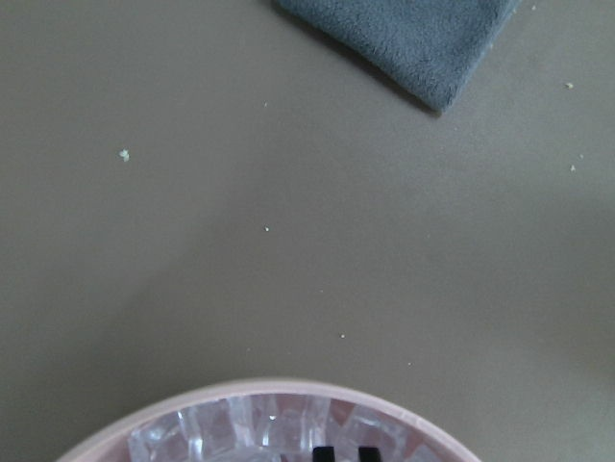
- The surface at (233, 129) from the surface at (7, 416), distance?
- 186 millimeters
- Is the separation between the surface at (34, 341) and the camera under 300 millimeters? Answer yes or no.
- Yes
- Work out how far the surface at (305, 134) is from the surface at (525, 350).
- 174 millimeters
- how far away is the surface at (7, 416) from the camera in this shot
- 221 millimeters
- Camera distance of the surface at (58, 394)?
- 224 millimeters
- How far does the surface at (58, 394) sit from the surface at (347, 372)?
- 148 millimeters
